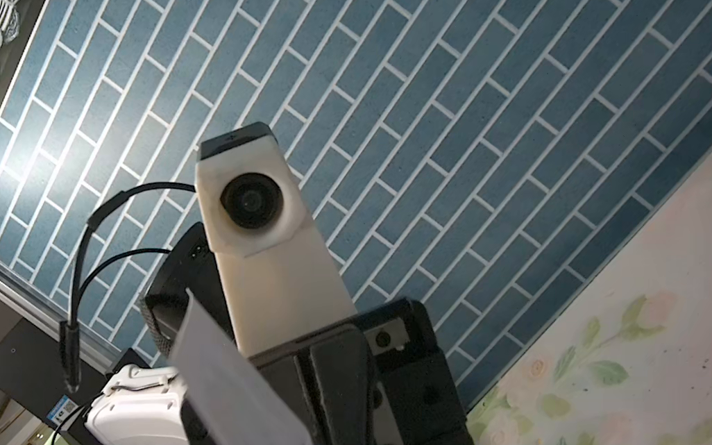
The camera is separated from the point at (375, 107) by 25.8 in.
The nearer to the camera, of the point at (141, 422) and the point at (70, 109), is the point at (141, 422).
The point at (416, 167) sits 26.6 in from the camera.
The camera depth at the point at (46, 185) is 27.6 in.
The depth of the point at (472, 53) is 25.0 in.
